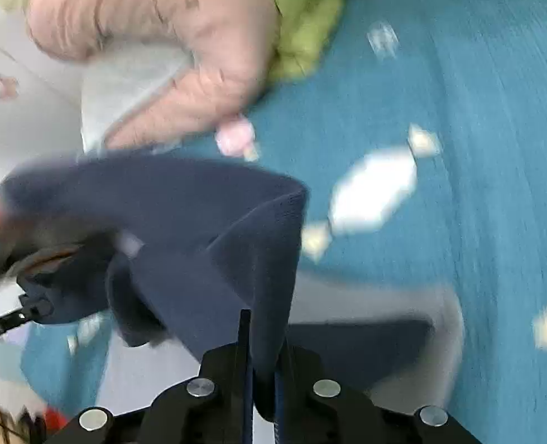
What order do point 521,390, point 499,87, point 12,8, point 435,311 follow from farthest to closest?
point 12,8 > point 499,87 > point 435,311 > point 521,390

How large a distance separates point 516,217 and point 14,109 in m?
1.149

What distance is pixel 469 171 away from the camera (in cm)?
26.5

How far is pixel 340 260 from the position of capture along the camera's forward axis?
0.308 meters

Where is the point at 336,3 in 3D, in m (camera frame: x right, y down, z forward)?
(0.120, -0.402, 0.531)

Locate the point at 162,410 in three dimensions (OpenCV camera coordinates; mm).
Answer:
(-24, 42, 65)

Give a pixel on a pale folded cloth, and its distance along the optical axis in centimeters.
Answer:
[123, 90], 56.8 centimeters

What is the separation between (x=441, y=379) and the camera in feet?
0.653

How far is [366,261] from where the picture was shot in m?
0.291

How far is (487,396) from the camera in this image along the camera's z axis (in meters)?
0.175

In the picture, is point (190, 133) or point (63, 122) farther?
point (63, 122)

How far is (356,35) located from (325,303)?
0.419 meters

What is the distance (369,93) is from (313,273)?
0.767 feet

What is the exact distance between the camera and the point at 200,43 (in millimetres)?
439

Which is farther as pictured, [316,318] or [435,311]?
[316,318]

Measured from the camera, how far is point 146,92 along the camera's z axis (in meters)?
0.552

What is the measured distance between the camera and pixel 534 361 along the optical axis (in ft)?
0.541

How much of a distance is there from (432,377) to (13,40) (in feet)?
4.213
